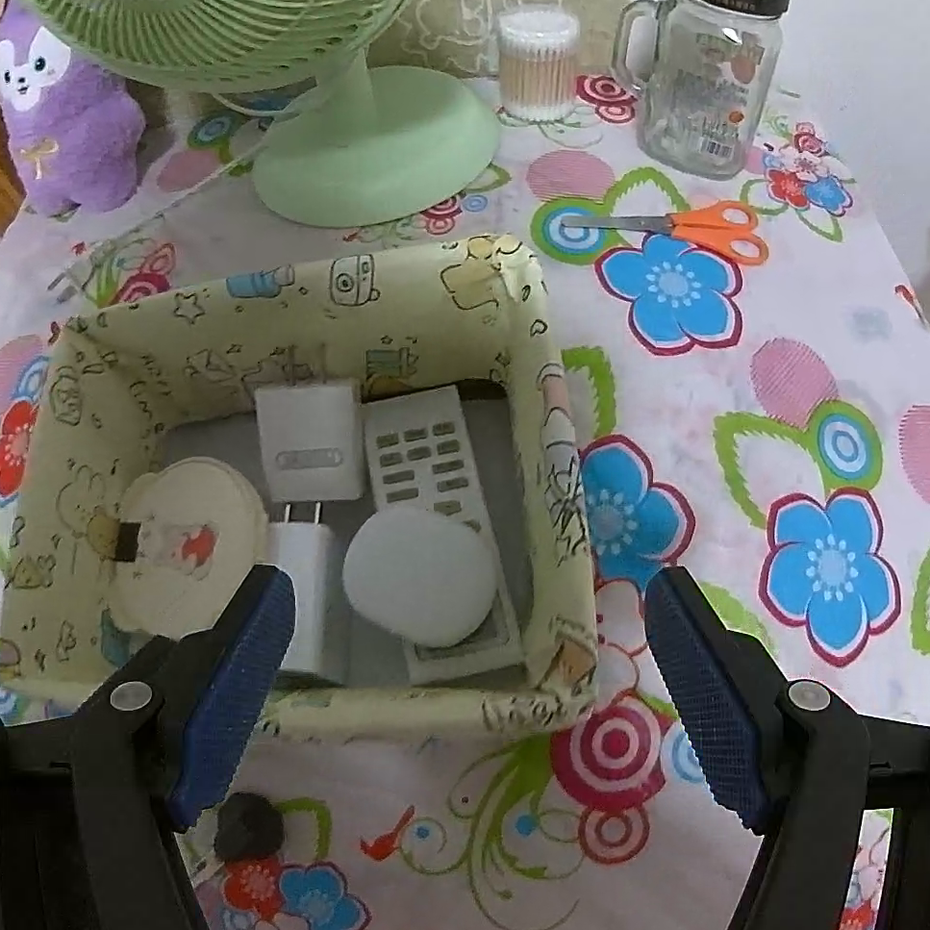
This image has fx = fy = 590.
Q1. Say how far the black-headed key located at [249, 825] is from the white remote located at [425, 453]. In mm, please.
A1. 181

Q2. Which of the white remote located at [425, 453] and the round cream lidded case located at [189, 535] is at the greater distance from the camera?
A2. white remote

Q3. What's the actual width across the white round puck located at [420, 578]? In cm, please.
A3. 5

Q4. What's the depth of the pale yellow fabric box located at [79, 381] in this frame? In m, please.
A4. 0.21

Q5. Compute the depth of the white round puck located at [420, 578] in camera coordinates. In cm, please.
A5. 20

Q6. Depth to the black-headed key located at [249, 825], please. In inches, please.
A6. 8

